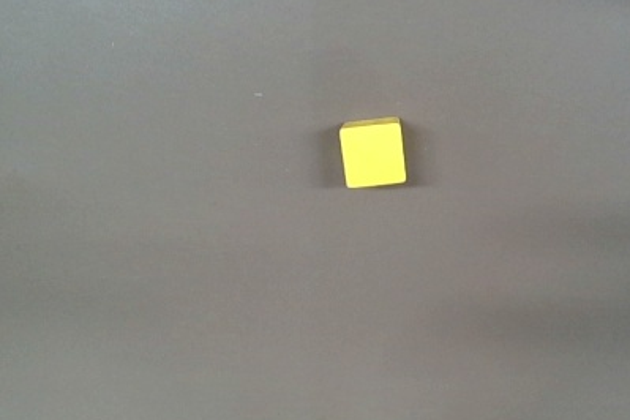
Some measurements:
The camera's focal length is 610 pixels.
Would you say the yellow block is wider than 0.067 meters? No
Find the distance between the yellow block and the camera. Around 0.494 meters
